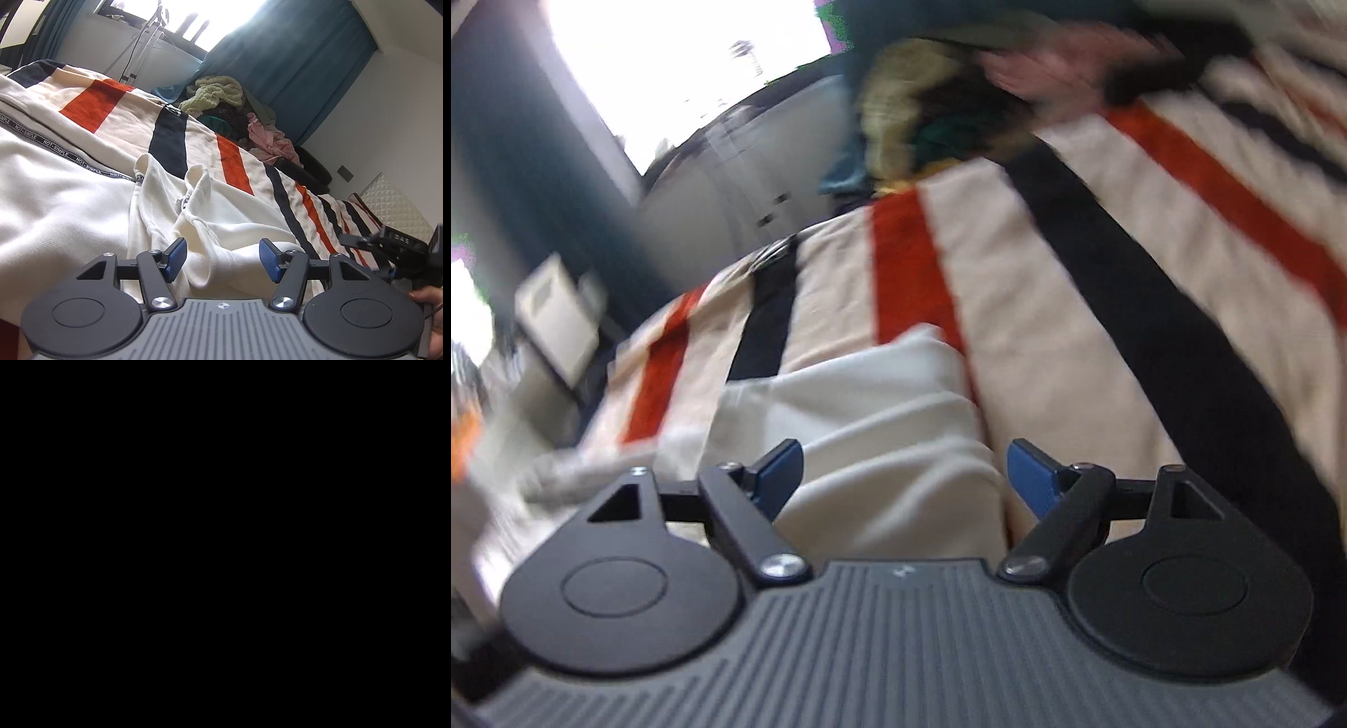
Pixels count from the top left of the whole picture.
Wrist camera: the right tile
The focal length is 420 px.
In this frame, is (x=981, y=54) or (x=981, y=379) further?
(x=981, y=54)

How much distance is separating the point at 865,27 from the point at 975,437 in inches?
57.01

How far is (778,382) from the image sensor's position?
33.9 cm

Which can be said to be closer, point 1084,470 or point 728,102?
point 1084,470

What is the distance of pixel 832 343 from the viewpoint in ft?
1.388

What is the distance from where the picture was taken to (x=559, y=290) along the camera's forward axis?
3.672 ft

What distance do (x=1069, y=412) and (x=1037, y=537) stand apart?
8.43 inches

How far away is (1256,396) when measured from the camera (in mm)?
199

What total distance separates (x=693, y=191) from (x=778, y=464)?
182.4 centimetres

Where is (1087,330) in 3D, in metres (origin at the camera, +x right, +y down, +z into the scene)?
(0.142, -0.016, 0.304)

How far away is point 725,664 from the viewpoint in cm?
3.5

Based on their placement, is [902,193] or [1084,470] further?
[902,193]

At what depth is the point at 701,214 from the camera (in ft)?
5.266

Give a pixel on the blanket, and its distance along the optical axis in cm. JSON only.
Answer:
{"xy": [1067, 314], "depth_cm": 32.4}

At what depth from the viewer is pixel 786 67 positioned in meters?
1.354

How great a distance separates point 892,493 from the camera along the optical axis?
0.213m

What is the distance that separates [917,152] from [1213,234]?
92.6 centimetres

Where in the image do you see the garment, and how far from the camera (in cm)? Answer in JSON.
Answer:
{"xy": [875, 425], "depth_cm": 25.2}

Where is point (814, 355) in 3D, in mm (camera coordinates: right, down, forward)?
(-93, 5, 420)
